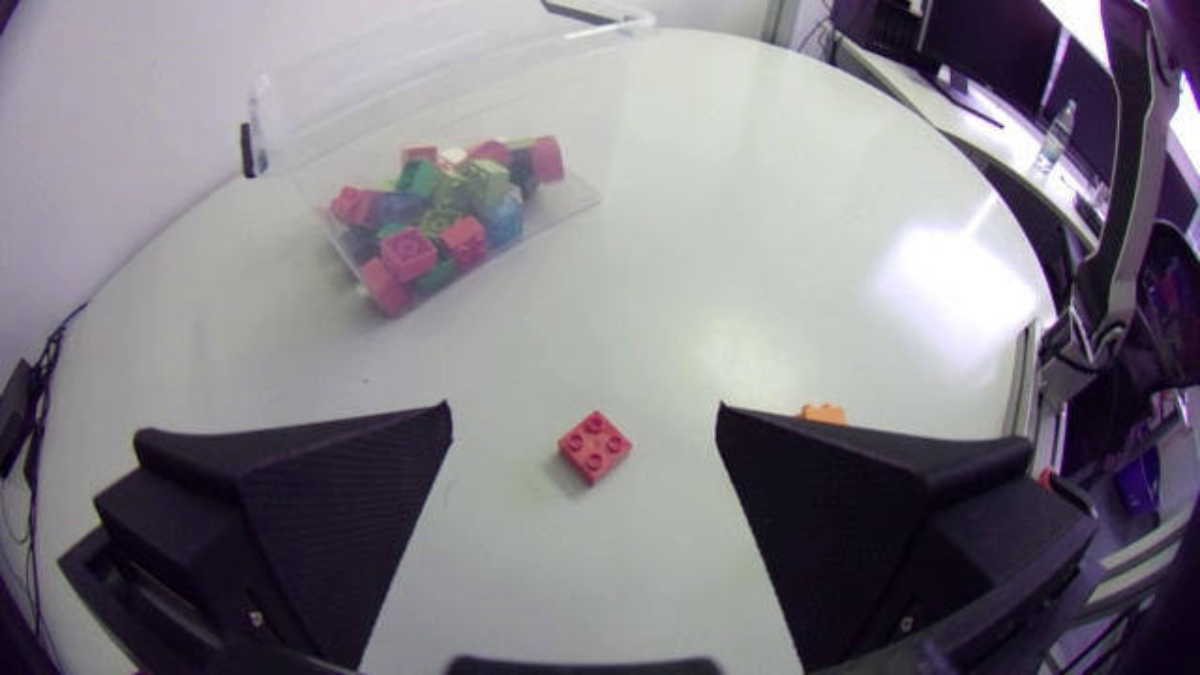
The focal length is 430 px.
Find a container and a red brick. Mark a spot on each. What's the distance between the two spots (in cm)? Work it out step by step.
Container: at (284, 94), depth ≈ 25.1 cm
Red brick: at (595, 447), depth ≈ 23.6 cm
Difference in the image plane ≈ 35.5 cm
Depth difference = 25.1 − 23.6 = 1.5 cm
Distance = √(difference in the image plane² + depth difference²) = √(35.5² + 1.5²) = 35.5 cm
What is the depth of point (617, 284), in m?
0.33
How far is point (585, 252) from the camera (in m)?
0.35
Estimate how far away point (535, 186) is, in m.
0.32
